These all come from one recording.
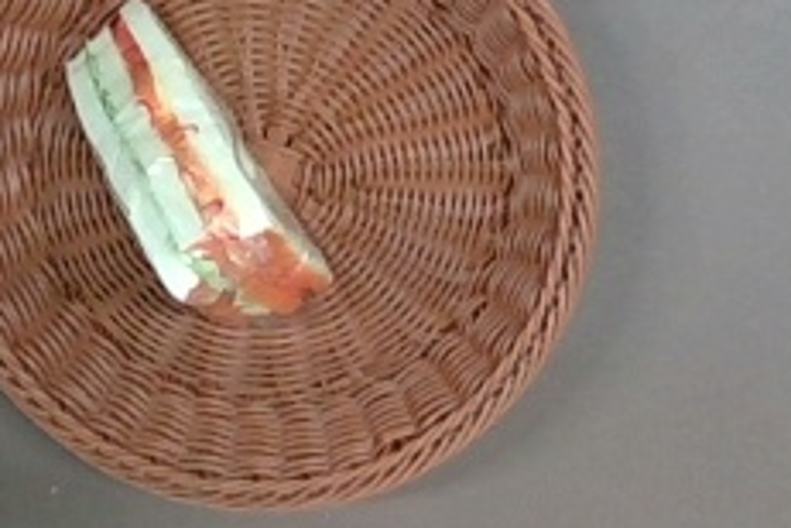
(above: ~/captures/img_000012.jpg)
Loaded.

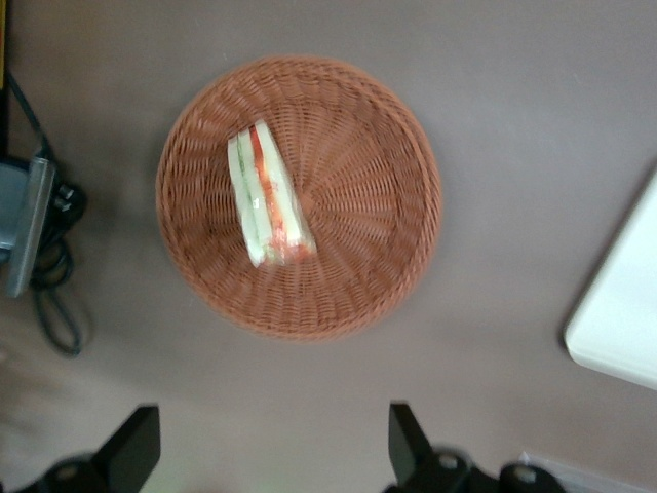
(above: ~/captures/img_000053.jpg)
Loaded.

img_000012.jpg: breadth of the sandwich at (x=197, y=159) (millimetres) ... 53
